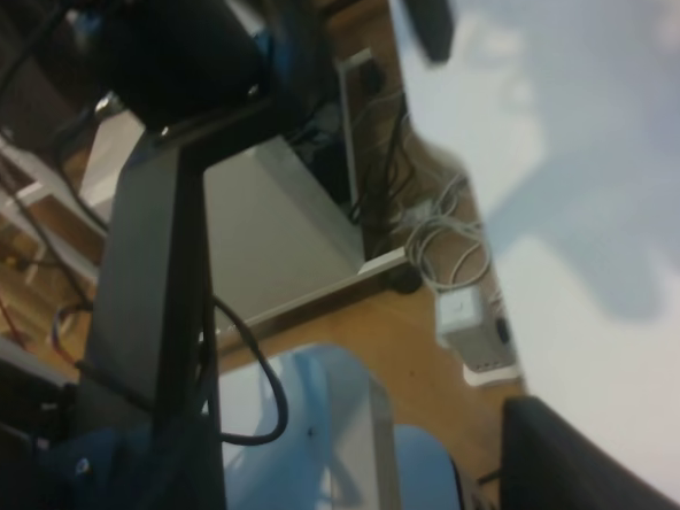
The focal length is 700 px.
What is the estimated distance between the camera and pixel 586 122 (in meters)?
0.345

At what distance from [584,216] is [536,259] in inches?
1.10

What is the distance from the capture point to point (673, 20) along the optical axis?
1.169 ft

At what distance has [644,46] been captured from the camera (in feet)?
1.166

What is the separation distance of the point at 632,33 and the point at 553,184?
100mm

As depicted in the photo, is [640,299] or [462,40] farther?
[462,40]

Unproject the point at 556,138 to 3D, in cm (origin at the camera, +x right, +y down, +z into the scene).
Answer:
(10.7, -5.8, 34.9)

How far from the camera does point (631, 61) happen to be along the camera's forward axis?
0.354 m

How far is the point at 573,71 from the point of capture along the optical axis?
0.370 m

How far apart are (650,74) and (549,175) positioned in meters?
0.070

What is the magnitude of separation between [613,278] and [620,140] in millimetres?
77

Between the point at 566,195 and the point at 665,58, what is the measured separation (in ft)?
0.292

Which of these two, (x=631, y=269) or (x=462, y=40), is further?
(x=462, y=40)

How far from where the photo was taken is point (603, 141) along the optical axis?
33.2 centimetres

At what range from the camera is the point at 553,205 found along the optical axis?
1.066ft

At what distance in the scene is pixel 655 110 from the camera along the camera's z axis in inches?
12.92

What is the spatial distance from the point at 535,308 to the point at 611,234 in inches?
1.77

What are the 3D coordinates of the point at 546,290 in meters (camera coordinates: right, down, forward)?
(0.088, 0.015, 0.300)

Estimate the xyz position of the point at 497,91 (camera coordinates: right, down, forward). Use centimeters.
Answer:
(8.7, -9.1, 39.0)

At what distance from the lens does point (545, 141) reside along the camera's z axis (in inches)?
13.80
